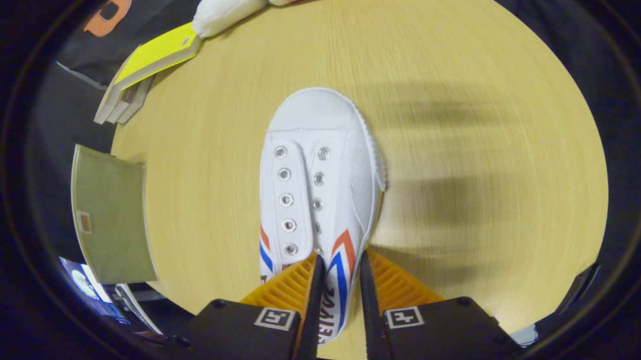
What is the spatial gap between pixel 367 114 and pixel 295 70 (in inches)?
3.97

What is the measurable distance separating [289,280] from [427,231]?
92 millimetres

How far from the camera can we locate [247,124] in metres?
0.19

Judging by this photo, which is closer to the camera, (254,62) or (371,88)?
(371,88)

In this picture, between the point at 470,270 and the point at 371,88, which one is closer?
the point at 470,270

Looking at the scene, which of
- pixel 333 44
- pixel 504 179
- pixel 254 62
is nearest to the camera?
pixel 504 179

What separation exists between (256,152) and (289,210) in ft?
0.25

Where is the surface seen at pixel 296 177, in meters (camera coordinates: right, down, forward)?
(-0.016, -0.002, 0.143)

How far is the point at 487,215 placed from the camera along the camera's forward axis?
10.2 cm

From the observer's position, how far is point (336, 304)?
0.12 meters

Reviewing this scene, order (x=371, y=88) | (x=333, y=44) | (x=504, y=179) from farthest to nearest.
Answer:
(x=333, y=44) → (x=371, y=88) → (x=504, y=179)

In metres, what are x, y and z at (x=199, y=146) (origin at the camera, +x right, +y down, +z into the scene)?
(-0.151, -0.045, 0.224)

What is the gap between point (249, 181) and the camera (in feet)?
0.59

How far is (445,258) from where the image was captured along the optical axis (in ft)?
0.37

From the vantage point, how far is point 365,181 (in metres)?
0.13

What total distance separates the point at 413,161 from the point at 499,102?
9.3 centimetres

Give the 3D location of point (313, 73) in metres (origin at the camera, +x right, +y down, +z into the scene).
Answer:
(-0.009, -0.114, 0.173)

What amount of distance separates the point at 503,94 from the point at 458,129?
62mm

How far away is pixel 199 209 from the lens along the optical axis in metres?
0.20

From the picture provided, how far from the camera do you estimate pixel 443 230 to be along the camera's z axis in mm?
114

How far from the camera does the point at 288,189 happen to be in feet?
0.47

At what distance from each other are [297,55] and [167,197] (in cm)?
27.8

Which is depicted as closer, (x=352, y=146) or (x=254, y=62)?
(x=352, y=146)
